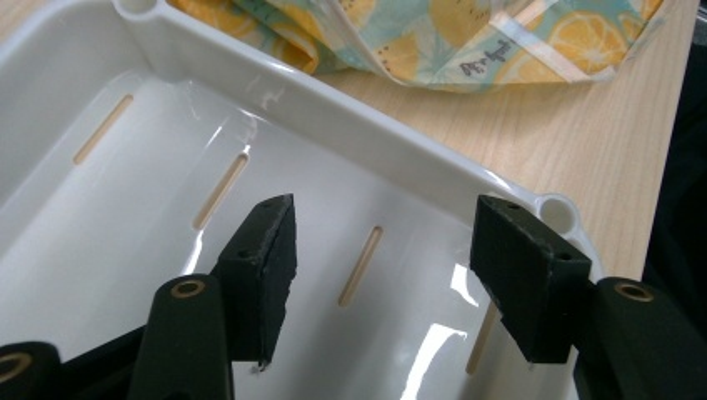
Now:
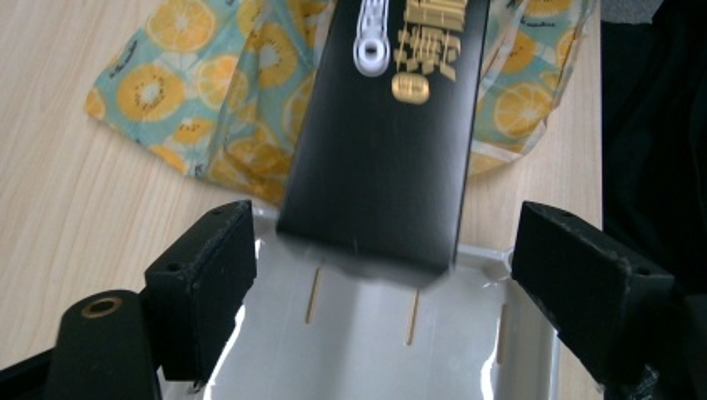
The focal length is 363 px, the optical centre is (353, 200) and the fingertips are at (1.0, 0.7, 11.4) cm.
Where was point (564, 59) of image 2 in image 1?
[651, 11]
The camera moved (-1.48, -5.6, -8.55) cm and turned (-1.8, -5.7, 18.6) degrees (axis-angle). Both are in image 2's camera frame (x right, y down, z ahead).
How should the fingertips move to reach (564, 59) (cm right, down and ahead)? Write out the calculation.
In image 1: (651, 11)
Lens distortion: small
Without the rotation = (651, 11) rotated by (1.8, 5.7, -18.6) degrees = (635, -122)
Parallax in y = -122 - 59 = -181 px
Pixels from centre = -122 - 200 = -322 px
Depth = (focal length · move down - pixels from centre · move ahead) / parallax = (363 · (-5.6) - (-322) · (-8.55)) / (-181) = (-2032.8 - 2753.1) / (-181) = -4785.9 / (-181) = 26.4 cm
Right of the camera ≈ 15.5 cm
Down from the camera ≈ -10.4 cm
From the fingertips = (right, down, depth) - fingertips = (15.5, -10.4, 26.4) - (1.0, 0.7, 11.4) = (14.5, -11.1, 15.0) cm
Is that point where the fingertips would close? no
